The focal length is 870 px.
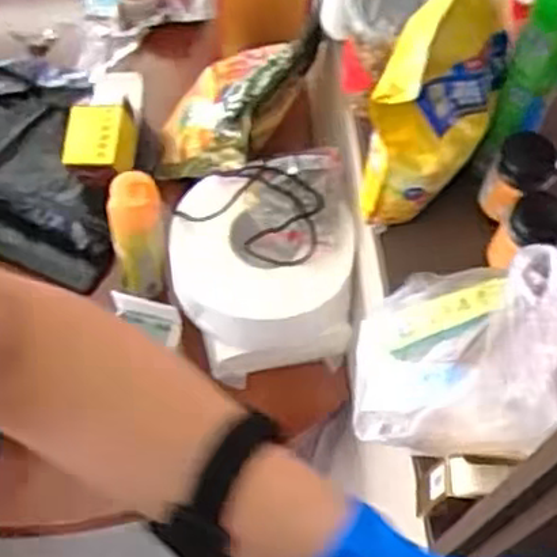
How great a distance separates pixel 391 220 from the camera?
0.986 metres

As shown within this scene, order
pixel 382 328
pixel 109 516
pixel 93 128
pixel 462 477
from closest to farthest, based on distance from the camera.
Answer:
pixel 462 477 → pixel 382 328 → pixel 109 516 → pixel 93 128

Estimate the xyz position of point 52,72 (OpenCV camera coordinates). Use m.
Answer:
(-0.350, -0.317, 1.362)

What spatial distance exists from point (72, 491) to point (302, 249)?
41.1 cm

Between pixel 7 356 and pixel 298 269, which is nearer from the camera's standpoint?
pixel 7 356

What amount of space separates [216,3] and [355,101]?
16.11 inches

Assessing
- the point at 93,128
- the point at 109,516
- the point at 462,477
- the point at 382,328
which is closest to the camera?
the point at 462,477

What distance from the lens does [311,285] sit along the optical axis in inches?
41.84

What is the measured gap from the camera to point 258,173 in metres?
1.066

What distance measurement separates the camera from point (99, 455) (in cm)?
40.4

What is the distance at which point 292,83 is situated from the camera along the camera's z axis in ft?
3.910

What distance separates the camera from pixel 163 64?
4.930 ft

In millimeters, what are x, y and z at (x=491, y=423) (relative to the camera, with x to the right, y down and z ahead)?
(194, 133, 796)

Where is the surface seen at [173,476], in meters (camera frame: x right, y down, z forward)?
(-0.049, 0.092, 0.397)

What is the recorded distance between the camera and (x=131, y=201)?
1.031 metres

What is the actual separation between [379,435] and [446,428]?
66 mm

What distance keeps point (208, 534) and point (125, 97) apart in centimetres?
95.0

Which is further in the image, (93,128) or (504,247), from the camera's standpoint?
(93,128)

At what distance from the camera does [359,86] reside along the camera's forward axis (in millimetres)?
1050

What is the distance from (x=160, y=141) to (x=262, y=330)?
0.419 meters

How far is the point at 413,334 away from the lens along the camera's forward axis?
2.901 ft

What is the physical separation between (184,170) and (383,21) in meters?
0.411

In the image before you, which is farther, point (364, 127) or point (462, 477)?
point (364, 127)
